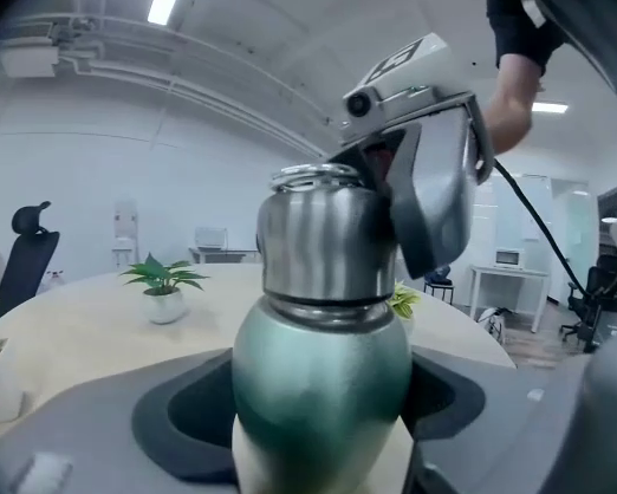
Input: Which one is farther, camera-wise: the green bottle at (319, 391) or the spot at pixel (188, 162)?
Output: spot at pixel (188, 162)
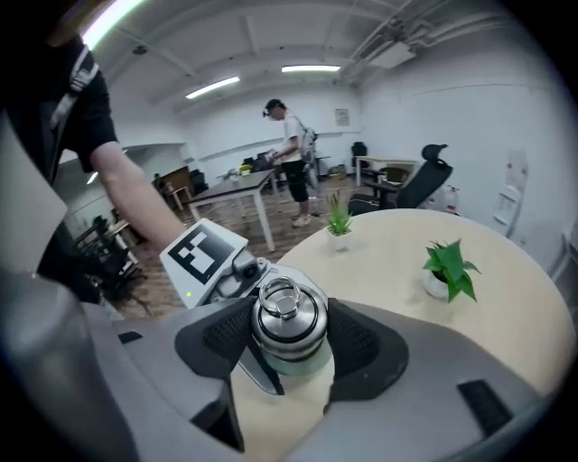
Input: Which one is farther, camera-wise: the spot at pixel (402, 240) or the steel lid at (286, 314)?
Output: spot at pixel (402, 240)
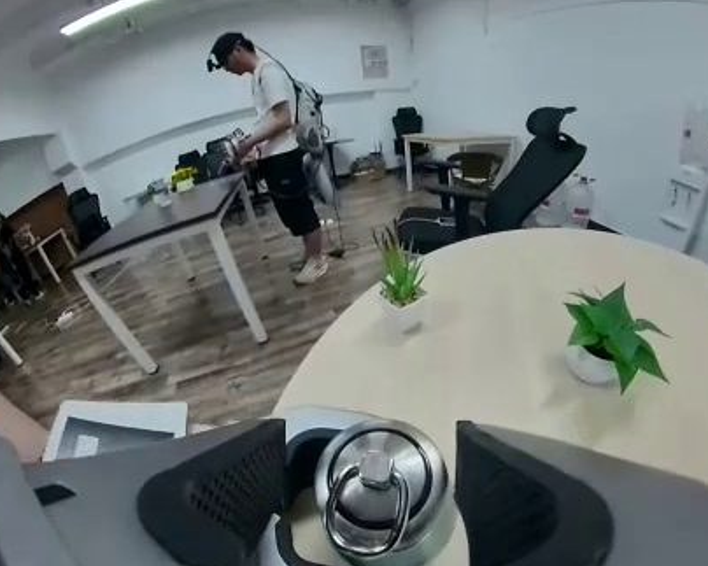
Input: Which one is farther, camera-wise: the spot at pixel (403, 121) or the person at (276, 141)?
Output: spot at pixel (403, 121)
